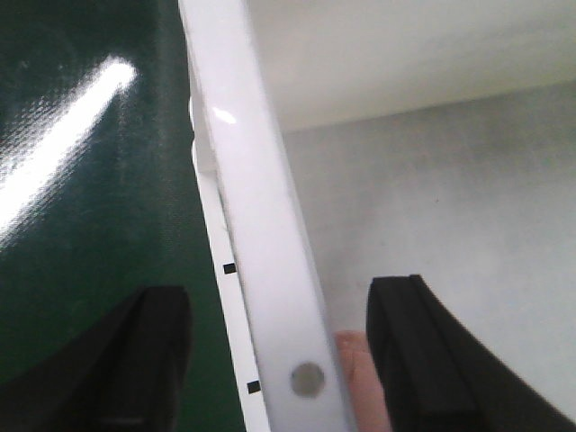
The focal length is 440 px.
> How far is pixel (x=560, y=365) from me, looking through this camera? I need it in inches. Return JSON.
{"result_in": 12.5}
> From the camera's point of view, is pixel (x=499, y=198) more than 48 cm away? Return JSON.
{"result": false}
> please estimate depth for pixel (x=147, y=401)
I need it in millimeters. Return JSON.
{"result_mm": 74}
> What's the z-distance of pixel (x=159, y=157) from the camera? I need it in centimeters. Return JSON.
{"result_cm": 32.5}
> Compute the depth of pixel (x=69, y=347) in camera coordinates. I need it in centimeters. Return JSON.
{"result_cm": 8.4}
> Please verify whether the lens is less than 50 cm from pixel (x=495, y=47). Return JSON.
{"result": true}
